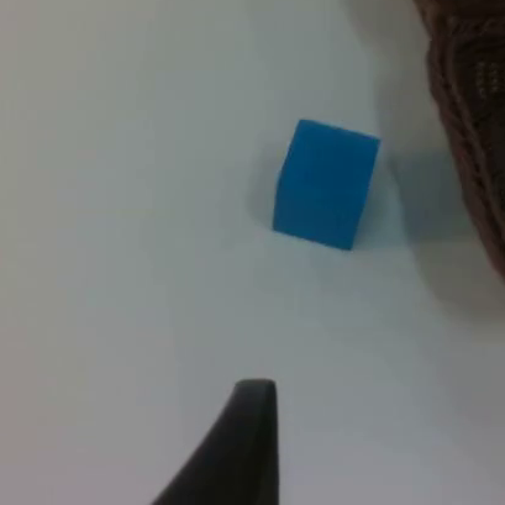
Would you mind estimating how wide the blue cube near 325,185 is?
approximately 4.9 cm
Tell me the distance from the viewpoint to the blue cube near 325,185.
approximately 41.3 cm
